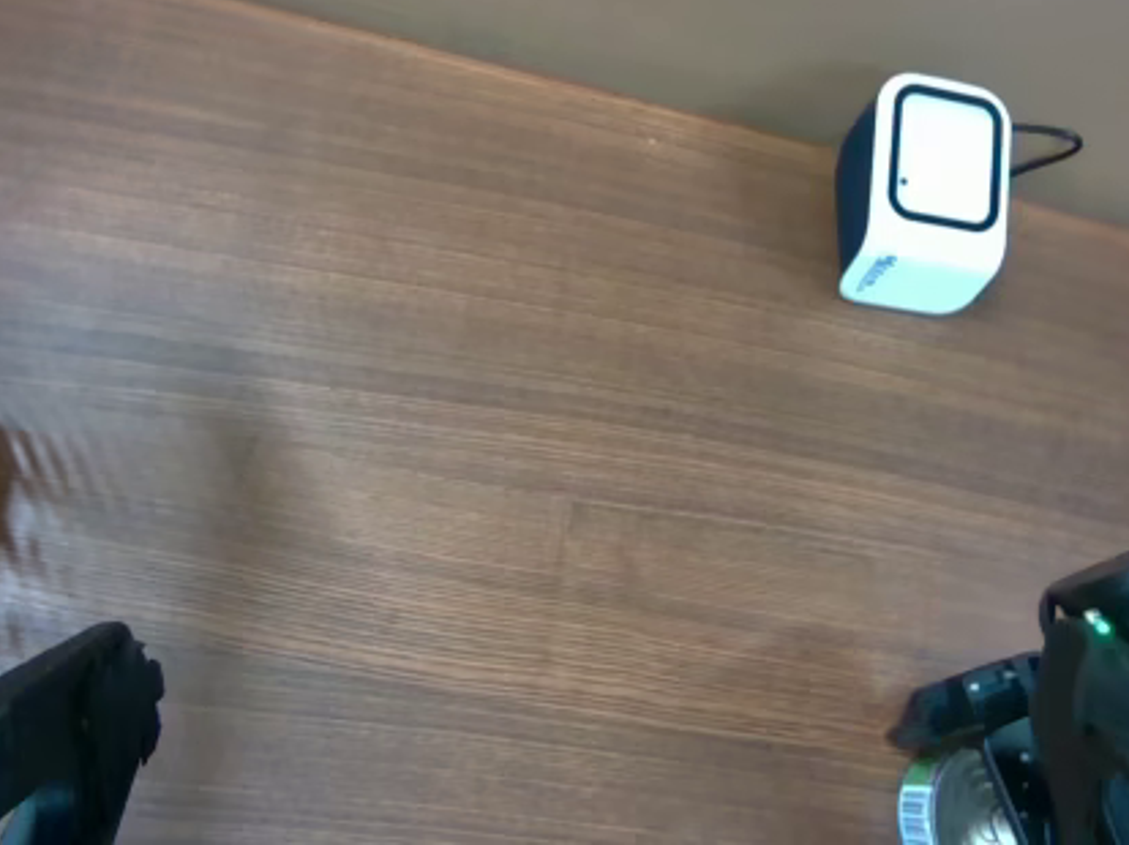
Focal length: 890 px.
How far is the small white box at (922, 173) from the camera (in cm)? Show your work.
Actual span ≈ 14.0 cm
Opposite edges: (918, 312), (926, 77)
Span in the image = √((926 - 918)² + (312 - 77)²) = 235 px
Depth = focal length · actual span / span in the image = 890 · 14.0 / 235 = 53.0 cm
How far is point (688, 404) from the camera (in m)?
0.501
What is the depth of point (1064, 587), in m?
0.305
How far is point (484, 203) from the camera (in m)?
0.531
